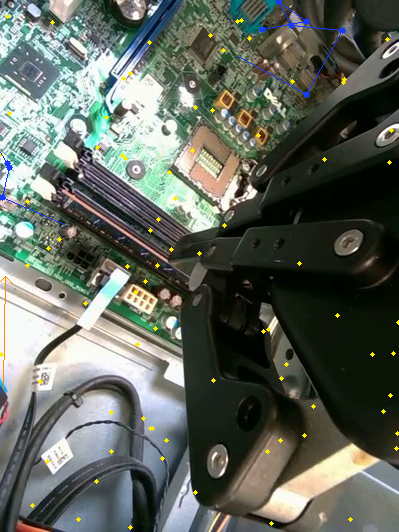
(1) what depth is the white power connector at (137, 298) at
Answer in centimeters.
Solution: 18.8 cm
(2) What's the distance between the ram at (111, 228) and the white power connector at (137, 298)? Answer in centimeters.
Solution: 4.5 cm
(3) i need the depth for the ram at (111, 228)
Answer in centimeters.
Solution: 16.4 cm
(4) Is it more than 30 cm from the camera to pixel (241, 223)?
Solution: No
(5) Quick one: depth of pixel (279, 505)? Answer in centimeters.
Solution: 6.9 cm
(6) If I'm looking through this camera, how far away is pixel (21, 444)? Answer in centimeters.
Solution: 15.7 cm
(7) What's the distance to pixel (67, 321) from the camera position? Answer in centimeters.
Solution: 19.2 cm
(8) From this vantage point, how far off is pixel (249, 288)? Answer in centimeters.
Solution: 11.1 cm
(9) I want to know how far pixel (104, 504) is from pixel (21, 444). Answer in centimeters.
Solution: 7.7 cm
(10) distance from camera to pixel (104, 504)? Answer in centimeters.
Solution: 19.7 cm
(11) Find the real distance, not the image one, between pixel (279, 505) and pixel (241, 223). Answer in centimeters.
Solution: 8.0 cm
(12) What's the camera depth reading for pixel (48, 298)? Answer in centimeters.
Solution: 18.4 cm
